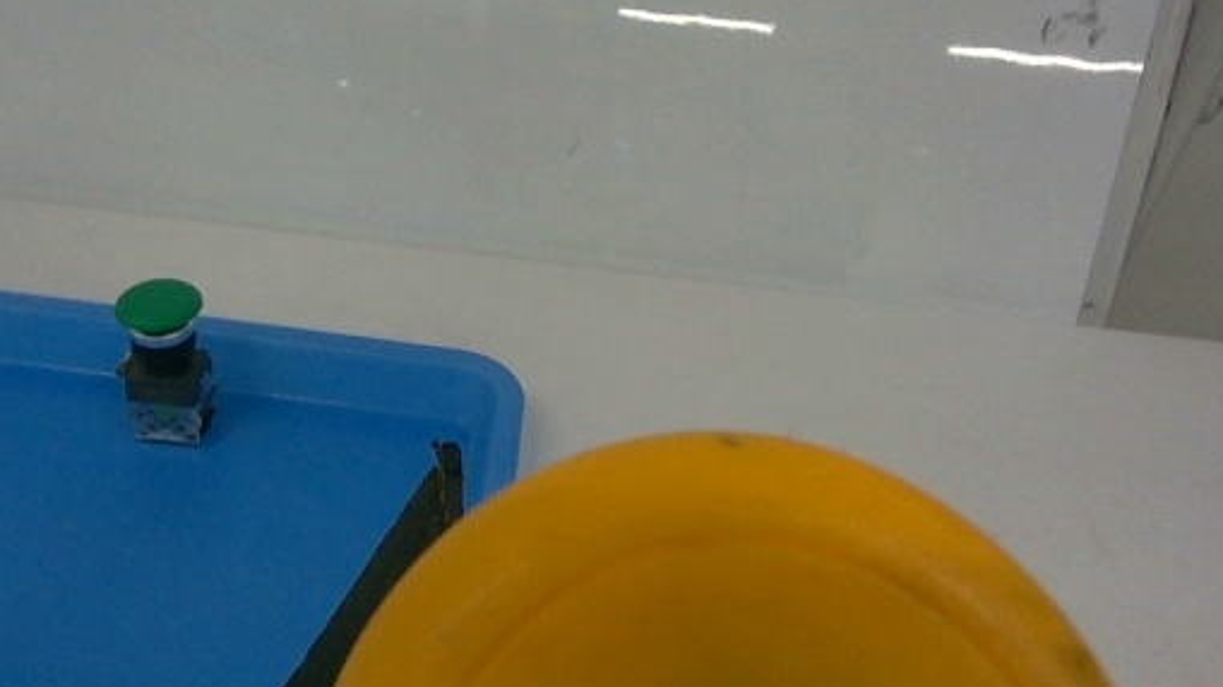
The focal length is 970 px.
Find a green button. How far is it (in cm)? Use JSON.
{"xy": [154, 306], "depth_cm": 43.4}
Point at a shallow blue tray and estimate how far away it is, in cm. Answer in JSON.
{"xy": [15, 618], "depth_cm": 38.2}
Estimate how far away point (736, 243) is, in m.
0.652
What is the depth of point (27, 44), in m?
0.644
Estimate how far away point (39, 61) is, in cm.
64.7
